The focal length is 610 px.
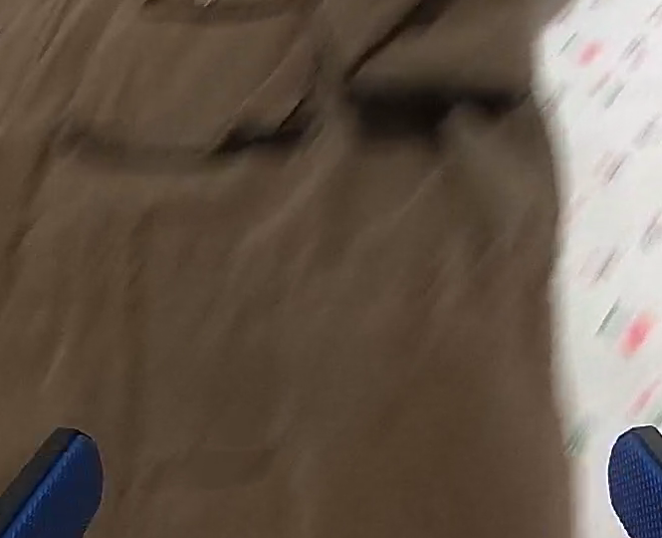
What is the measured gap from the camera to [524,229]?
20.1 centimetres

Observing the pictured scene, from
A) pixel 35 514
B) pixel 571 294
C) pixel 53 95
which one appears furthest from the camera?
pixel 53 95

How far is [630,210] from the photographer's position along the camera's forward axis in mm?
226

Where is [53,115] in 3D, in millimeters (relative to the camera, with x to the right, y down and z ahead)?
(-131, -71, 262)

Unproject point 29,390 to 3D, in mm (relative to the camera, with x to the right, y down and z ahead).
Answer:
(-107, 43, 197)

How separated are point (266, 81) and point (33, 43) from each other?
148 millimetres

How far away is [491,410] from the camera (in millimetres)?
173

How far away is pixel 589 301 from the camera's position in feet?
0.692

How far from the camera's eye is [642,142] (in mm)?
241

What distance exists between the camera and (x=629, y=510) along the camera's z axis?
0.324 ft

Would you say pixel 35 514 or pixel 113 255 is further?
pixel 113 255

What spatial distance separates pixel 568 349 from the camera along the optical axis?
0.204 m

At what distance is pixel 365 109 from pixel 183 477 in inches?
6.03

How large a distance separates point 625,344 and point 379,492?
106 mm

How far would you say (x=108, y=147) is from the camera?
0.815 feet

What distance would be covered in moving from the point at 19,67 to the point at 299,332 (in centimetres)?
22.3

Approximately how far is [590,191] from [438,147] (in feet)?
0.223

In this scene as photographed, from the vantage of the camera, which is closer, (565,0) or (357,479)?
(357,479)

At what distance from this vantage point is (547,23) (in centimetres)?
27.8

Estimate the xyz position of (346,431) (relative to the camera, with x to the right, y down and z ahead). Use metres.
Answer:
(0.004, 0.046, 0.170)

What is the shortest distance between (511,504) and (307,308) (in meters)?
0.088

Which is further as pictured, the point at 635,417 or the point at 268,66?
the point at 268,66

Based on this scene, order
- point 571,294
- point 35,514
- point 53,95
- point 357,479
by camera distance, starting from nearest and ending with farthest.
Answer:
point 35,514
point 357,479
point 571,294
point 53,95
